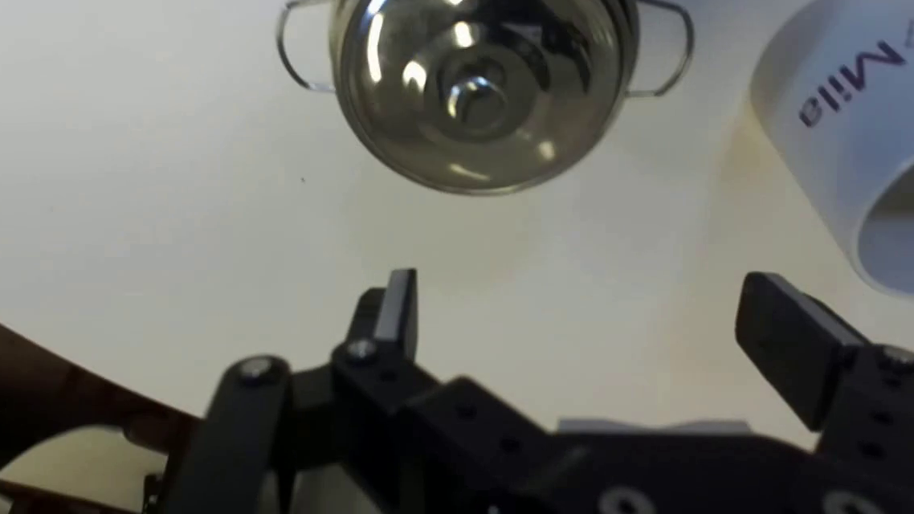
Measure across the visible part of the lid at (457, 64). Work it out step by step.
True span ≈ 9.0 cm
Opposite edges: (335, 64), (626, 64)
Apparent span = 626 - 335 = 291 px
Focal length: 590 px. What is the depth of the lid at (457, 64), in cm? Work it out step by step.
Depth = focal length * true span / apparent span = 590 * 9.0 / 291 = 18.2 cm
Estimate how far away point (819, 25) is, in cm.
21.8
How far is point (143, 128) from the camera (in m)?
0.289
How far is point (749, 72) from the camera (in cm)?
25.6
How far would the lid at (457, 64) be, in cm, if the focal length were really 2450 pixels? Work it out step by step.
Depth = focal length * true span / apparent span = 2450 * 9.0 / 291 = 75.8 cm
